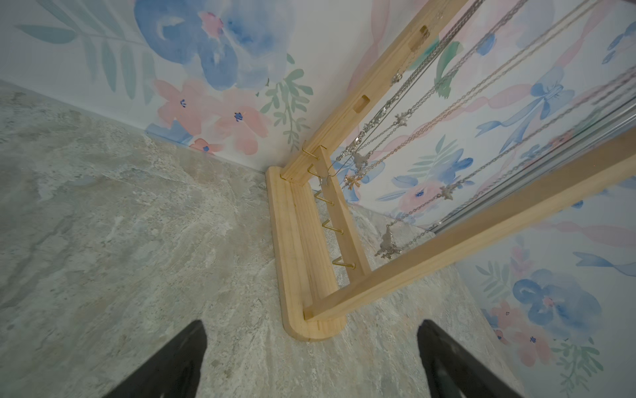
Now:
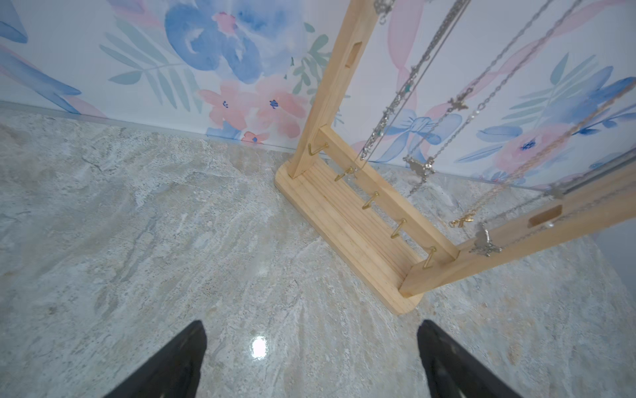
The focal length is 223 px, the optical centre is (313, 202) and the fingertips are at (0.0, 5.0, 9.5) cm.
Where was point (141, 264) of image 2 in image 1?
[44, 281]
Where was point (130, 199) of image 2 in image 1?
[27, 188]
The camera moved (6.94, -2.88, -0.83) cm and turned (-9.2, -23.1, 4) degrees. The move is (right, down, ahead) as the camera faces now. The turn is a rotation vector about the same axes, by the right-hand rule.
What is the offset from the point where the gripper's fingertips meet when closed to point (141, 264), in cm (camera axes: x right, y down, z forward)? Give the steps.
Match in image 1: (44, 281)
Lens distortion: small
With the camera's turn undone = (44, 281) rotated by (9.2, 23.1, -4) degrees = (206, 237)
Parallax in x = 206 - 141 = 65 px
Pixels from centre = 206 - 313 = -107 px
Depth = (focal length × move right - pixels from centre × move ahead) / parallax = (223 × 6.94 - (-107) × (-0.83)) / 65 = (1547.62 - 88.81) / 65 = 1458.81 / 65 = 22.4 cm
Right of the camera ≈ -17.3 cm
Down from the camera ≈ 5.9 cm
Offset = (right, down, depth) - fingertips = (-17.3, 5.9, 22.4) - (0.0, 5.0, 9.5) = (-17.3, 0.9, 12.9) cm
Is that point where the fingertips would close? no
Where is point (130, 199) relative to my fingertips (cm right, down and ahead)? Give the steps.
Match in image 1: (27, 188)
Lens distortion: small
With the camera's turn undone = (27, 188) rotated by (9.2, 23.1, -4) degrees = (186, 173)
Parallax in x = 186 - 130 = 56 px
Pixels from centre = 186 - 313 = -127 px
Depth = (focal length × move right - pixels from centre × move ahead) / parallax = (223 × 6.94 - (-127) × (-0.83)) / 56 = (1547.62 - 105.41) / 56 = 1442.21 / 56 = 25.8 cm
Right of the camera = (x - centre x) × depth / focal length = (130 - 313) × 25.8 / 223 = -21.2 cm
Down from the camera = (y - centre y) × depth / focal length = (199 - 202) × 25.8 / 223 = -0.3 cm
Offset = (right, down, depth) - fingertips = (-21.2, -0.3, 25.8) - (0.0, 5.0, 9.5) = (-21.2, -5.3, 16.3) cm
Is that point where the fingertips would close? no
